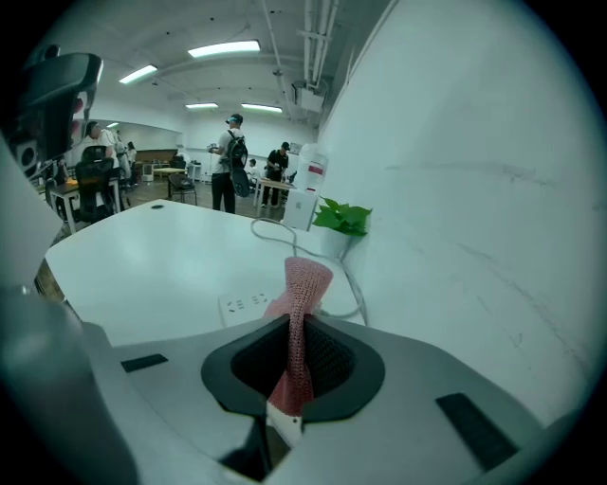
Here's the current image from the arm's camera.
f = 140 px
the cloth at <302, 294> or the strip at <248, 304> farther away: strip
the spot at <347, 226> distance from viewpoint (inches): 16
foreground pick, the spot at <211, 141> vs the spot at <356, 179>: spot at <356, 179>
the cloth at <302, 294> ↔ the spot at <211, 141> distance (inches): 222
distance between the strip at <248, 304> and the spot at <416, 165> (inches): 15
